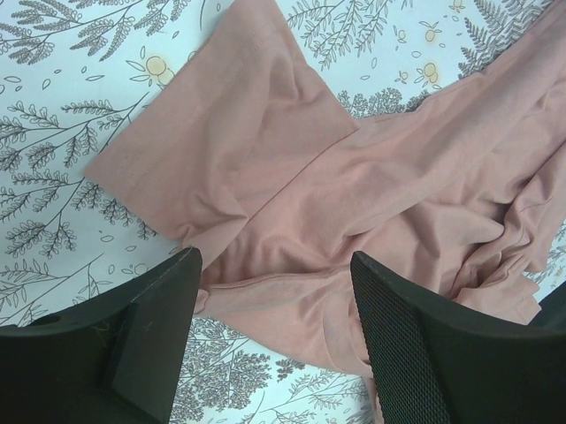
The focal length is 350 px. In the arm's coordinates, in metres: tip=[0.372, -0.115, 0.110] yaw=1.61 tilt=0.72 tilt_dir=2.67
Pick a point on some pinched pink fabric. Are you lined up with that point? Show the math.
Pinched pink fabric: at (246, 165)
Going straight down, the gripper lands at: (229, 216)
Gap right in the image ≈ 0.019 m
Gap up in the image ≈ 0.027 m
Image right, in the arm's axes = (cos(yaw), sin(yaw)) = (cos(1.61), sin(1.61)) = (-0.039, 0.999)
Image up, in the arm's axes = (-sin(yaw), cos(yaw)) = (-0.999, -0.039)
Move = gap right * image right + gap up * image up = 0.019 * (-0.039, 0.999) + 0.027 * (-0.999, -0.039) = (-0.028, 0.018) m
New position = tip + move = (0.372, -0.115) + (-0.028, 0.018) = (0.344, -0.097) m
Distance to move = sqrt((-0.028)^2 + 0.018^2) = 0.033 m
Lined up (within 0.02 m)? 0.033 >= 0.02, so no
